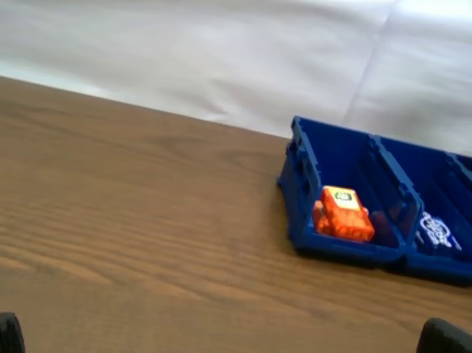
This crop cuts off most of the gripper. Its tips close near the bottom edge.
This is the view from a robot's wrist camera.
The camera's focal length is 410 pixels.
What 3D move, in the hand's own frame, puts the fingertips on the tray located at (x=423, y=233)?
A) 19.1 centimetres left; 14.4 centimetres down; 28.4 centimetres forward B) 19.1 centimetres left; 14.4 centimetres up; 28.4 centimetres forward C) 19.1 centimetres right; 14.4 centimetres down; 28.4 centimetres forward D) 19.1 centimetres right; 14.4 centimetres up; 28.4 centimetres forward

C) 19.1 centimetres right; 14.4 centimetres down; 28.4 centimetres forward

